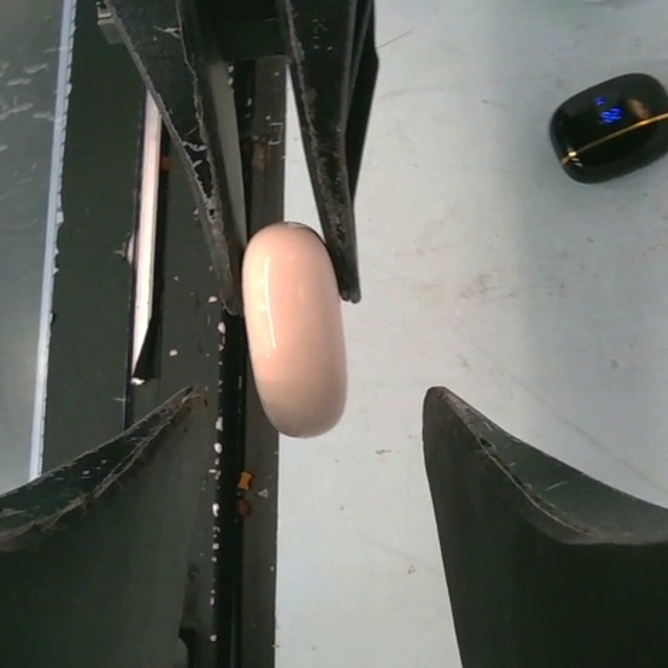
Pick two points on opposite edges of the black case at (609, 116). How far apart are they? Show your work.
Real span ≈ 4.3 cm
Opposite edges: (596, 86), (632, 170)
Span in the image = √((632 - 596)² + (170 - 86)²) = 91 px
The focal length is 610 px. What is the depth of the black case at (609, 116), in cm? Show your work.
Distance = focal length · real span / span in the image = 610 · 4.3 / 91 = 28.8 cm
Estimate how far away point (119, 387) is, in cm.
36.0
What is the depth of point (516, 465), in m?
0.09
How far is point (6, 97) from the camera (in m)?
0.42
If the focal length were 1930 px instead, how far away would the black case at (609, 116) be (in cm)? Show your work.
Distance = focal length · real span / span in the image = 1930 · 4.3 / 91 = 91.2 cm
